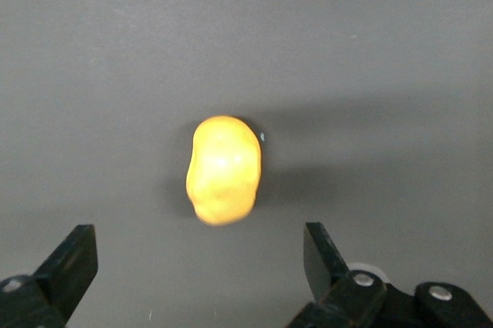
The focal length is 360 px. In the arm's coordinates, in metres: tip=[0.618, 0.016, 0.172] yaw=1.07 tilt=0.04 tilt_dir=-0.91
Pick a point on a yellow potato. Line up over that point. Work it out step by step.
Yellow potato: at (223, 175)
Spot straight below the gripper: (213, 172)
Gap right in the image: about 0.008 m
Gap up in the image: about -0.002 m
Image right, in the arm's axes = (cos(yaw), sin(yaw)) = (cos(1.07), sin(1.07)) = (0.480, 0.877)
Image up, in the arm's axes = (-sin(yaw), cos(yaw)) = (-0.877, 0.480)
Move = gap right * image right + gap up * image up = 0.008 * (0.480, 0.877) + (-0.002) * (-0.877, 0.480) = (0.006, 0.006) m
Target = tip + move = (0.618, 0.016) + (0.006, 0.006) = (0.624, 0.022) m
Length of the move = sqrt(0.006^2 + 0.006^2) = 0.008 m
Lined up before moving (within 0.02 m)? 0.008 < 0.02, so yes
